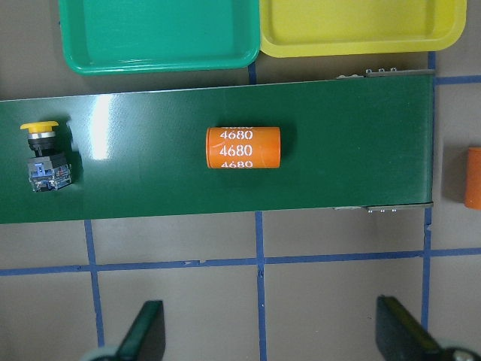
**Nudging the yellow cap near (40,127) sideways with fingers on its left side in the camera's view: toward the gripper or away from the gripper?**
Toward the gripper.

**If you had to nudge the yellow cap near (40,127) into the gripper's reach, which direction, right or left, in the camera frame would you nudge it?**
Right.

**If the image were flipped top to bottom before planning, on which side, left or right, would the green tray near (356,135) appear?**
Right.

